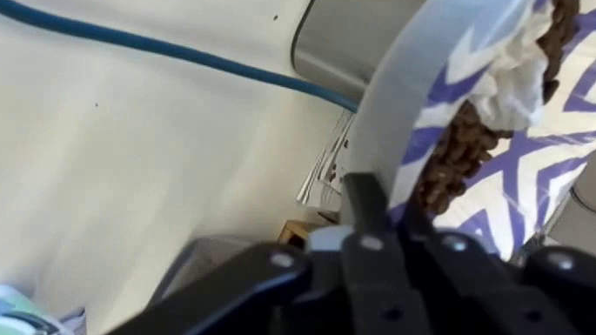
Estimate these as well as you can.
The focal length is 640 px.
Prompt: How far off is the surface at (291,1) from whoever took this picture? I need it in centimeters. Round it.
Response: Around 49 centimeters.

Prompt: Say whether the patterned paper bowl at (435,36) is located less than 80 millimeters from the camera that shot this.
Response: Nope

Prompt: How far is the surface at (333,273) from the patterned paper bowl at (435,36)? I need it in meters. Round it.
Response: Roughly 0.06 meters.

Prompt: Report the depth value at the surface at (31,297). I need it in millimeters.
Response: Approximately 417 millimeters.

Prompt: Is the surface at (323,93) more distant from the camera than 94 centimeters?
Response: Nope

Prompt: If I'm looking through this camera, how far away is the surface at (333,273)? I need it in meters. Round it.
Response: I'd estimate 0.13 meters.

